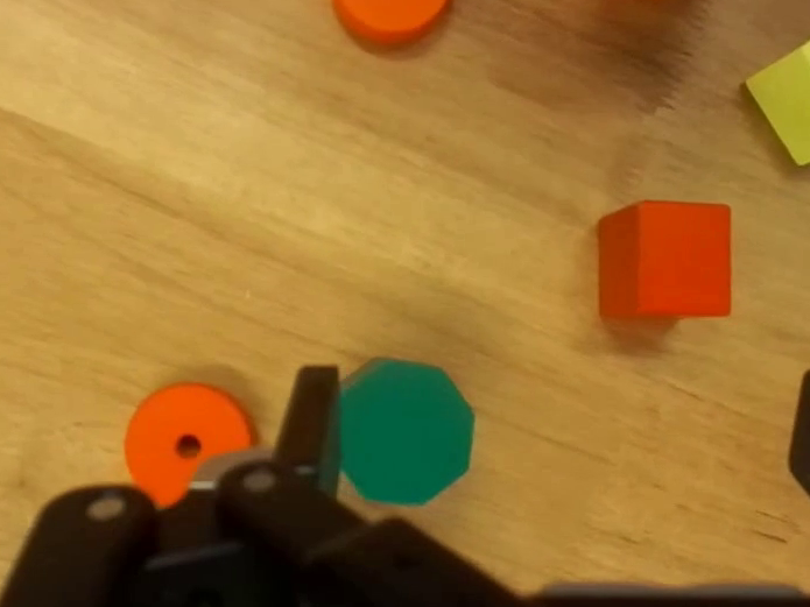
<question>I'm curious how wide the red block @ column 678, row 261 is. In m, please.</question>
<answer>About 0.040 metres.</answer>
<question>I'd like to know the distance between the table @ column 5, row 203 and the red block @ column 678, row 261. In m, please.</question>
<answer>They're about 0.197 metres apart.</answer>
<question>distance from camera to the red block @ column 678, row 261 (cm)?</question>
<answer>Depth: 24.3 centimetres.</answer>
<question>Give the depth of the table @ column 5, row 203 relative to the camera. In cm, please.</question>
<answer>Maybe 25.3 centimetres.</answer>
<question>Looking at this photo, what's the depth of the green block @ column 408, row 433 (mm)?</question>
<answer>The green block @ column 408, row 433 sits about 224 millimetres away.</answer>
